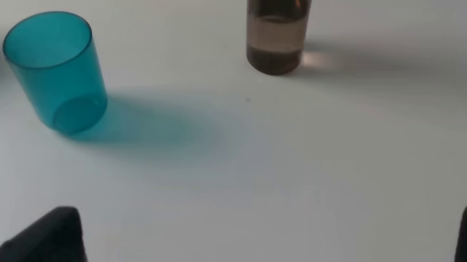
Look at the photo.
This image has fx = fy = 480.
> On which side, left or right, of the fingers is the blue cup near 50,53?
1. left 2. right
1. left
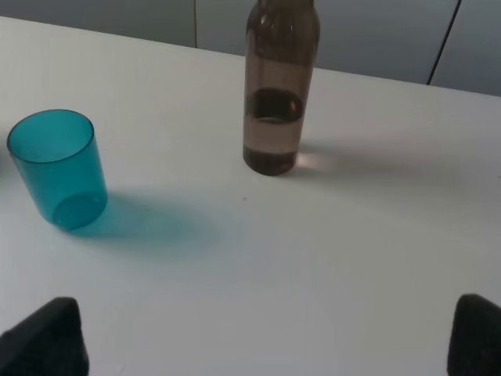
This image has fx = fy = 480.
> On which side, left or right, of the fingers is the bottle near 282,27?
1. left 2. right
2. right
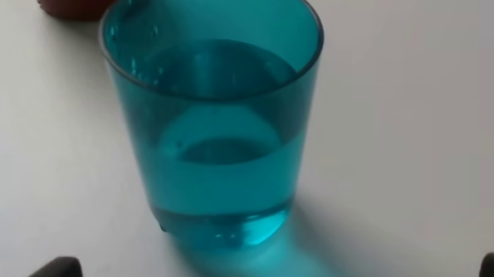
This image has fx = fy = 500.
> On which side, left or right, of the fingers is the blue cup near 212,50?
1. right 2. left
2. left
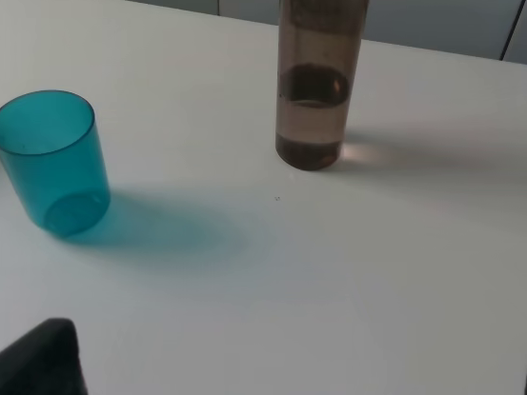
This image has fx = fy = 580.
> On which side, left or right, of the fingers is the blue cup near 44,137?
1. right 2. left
2. left
